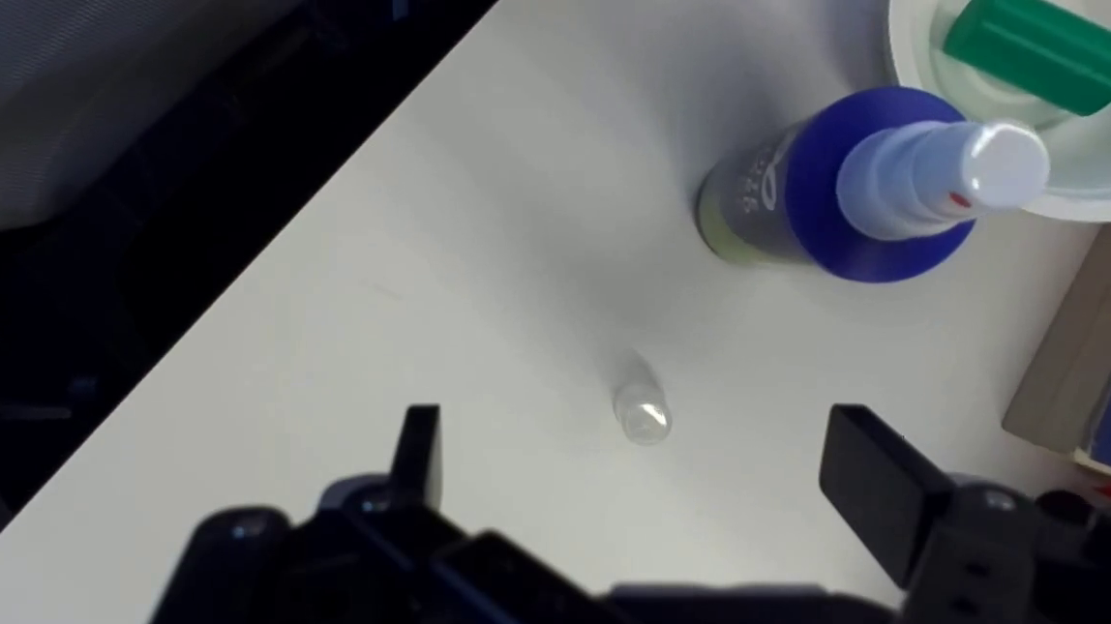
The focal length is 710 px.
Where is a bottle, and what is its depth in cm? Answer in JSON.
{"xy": [859, 194], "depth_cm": 17.6}
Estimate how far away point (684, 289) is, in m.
0.33
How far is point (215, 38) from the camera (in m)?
0.54
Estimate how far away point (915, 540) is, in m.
0.13
